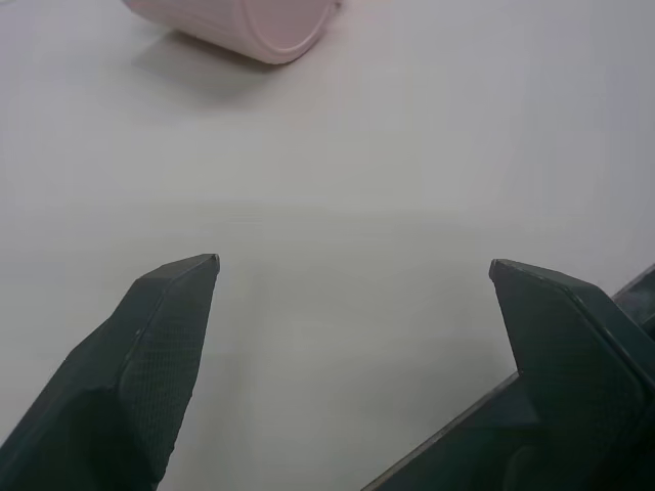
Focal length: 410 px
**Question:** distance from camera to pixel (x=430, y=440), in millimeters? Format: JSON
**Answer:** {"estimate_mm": 97}

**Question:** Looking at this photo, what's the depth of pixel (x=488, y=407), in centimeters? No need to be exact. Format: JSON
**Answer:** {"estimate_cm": 10}

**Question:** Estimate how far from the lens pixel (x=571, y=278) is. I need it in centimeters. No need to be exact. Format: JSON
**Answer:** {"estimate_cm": 8}

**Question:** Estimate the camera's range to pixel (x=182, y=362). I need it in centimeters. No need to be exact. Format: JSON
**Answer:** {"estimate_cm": 8}

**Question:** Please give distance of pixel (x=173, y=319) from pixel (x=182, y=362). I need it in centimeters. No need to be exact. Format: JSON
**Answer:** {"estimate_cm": 1}

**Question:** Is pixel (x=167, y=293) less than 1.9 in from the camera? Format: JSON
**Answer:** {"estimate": false}

